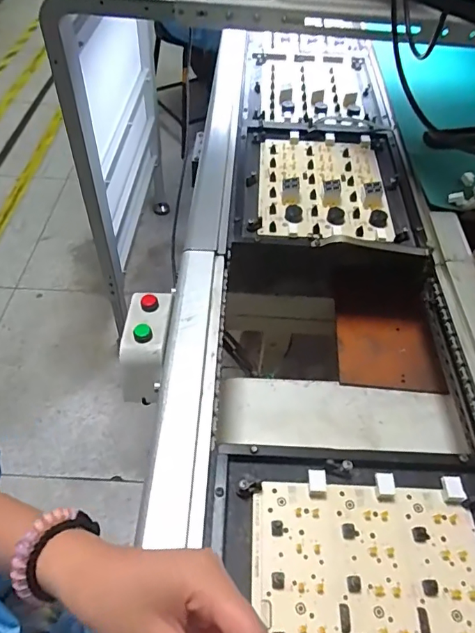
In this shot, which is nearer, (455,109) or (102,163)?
(455,109)

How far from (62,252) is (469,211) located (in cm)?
133.4

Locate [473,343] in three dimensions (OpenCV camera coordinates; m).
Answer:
(0.236, 0.028, 0.463)

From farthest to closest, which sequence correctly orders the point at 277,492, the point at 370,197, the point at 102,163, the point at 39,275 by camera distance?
the point at 39,275, the point at 102,163, the point at 370,197, the point at 277,492

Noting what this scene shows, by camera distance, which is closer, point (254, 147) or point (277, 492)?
point (277, 492)

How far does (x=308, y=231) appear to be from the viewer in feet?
1.840

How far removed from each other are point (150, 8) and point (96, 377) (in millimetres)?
883

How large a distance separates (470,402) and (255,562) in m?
0.246

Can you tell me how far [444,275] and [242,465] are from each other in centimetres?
31.7

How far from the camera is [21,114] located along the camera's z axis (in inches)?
80.98

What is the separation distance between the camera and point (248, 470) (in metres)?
0.373

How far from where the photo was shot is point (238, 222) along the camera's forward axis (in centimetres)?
56.7

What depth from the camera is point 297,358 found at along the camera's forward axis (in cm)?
73.4

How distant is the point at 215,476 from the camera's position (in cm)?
36.5

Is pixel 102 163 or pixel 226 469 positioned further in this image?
pixel 102 163

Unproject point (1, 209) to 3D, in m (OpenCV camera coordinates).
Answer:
(-0.856, -0.388, 1.682)

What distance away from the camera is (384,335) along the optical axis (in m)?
0.596

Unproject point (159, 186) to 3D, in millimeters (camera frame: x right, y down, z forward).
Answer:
(-283, -470, 1674)

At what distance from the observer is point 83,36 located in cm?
79.9

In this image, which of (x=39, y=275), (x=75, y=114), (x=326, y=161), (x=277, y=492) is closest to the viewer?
(x=277, y=492)

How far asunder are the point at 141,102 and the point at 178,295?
1.015 meters

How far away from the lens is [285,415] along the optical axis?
52.4cm

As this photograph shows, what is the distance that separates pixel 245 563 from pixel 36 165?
189.5cm
